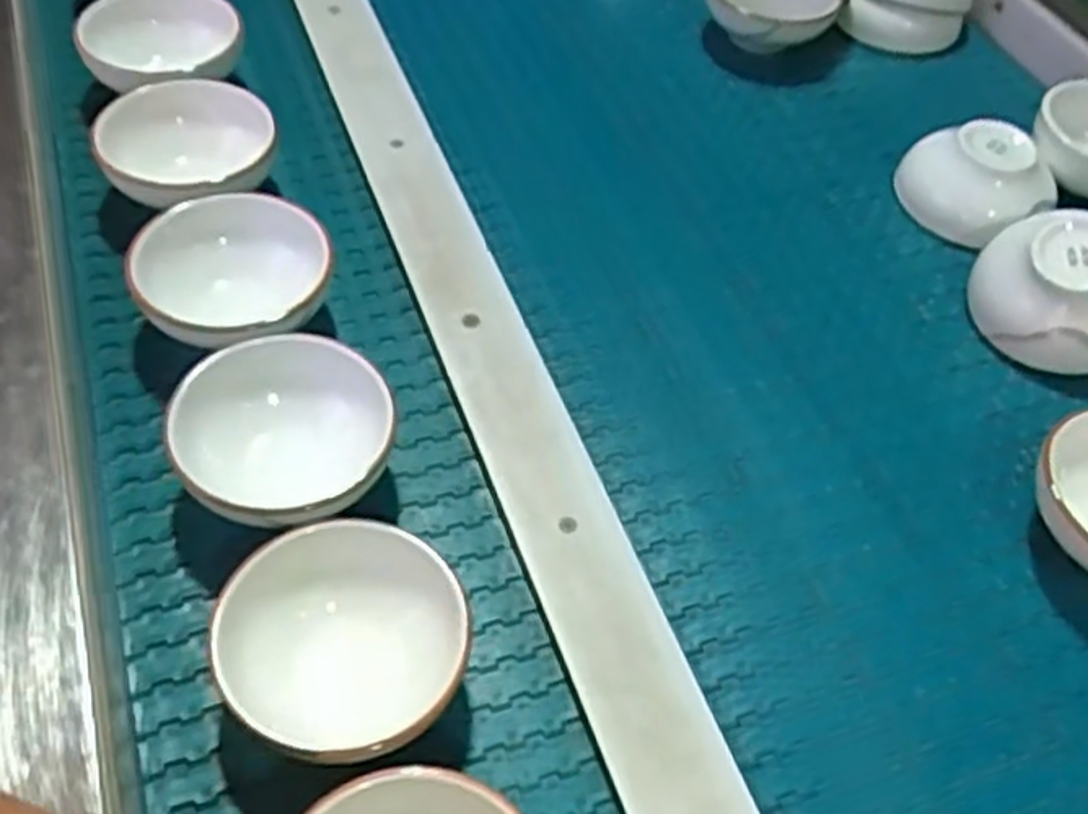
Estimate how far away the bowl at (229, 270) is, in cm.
58.0
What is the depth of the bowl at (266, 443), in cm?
51.7
